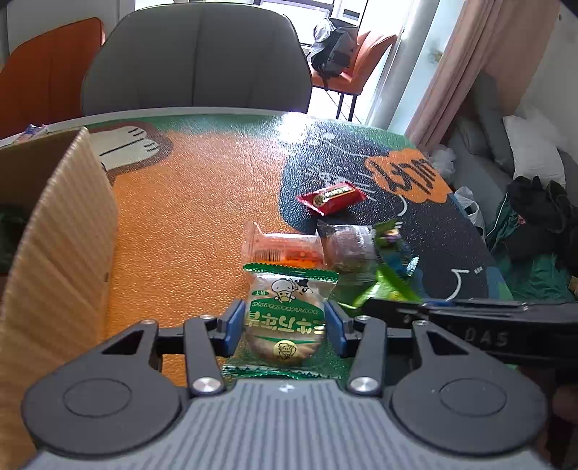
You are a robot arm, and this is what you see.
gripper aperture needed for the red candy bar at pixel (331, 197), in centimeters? 2.6 cm
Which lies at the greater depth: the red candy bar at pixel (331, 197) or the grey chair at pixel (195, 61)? the grey chair
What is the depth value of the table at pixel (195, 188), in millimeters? 247 mm
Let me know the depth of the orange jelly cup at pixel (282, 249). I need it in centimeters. 19.8 cm
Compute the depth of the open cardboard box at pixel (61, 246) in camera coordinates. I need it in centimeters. 9.5 cm
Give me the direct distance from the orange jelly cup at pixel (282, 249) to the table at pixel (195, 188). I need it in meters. 0.114 m
